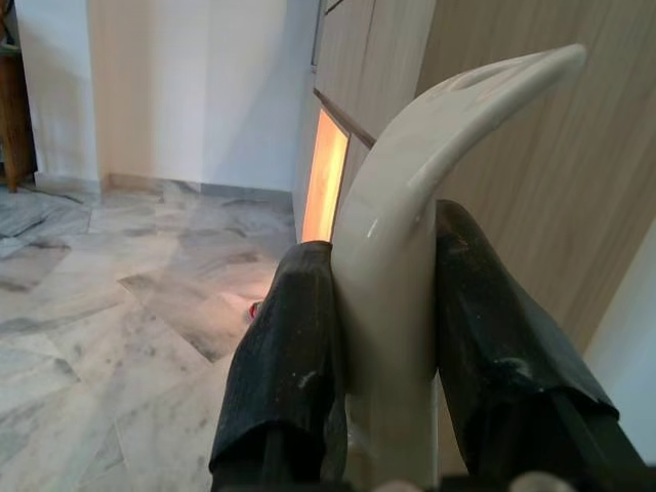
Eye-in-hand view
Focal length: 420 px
The surface at (535, 473) and the surface at (602, 333): distance in metres? Digits only.
0.875

hey which is further back, the surface at (420, 386) or the surface at (602, 333)
surface at (602, 333)

What's the straight distance from the surface at (395, 334) over to the surface at (420, 386) in metres? Digits only.
0.015

camera to the surface at (419, 333) distance pls
Answer in metres. Digits only.
0.074

quick check: the surface at (535, 473) or the surface at (58, 421) closer to cam?
surface at (535, 473)

Distance of the surface at (395, 334) from camera < 0.036 meters?
no

Find the depth of the surface at (438, 334). Answer in metres. Digits only.
0.074

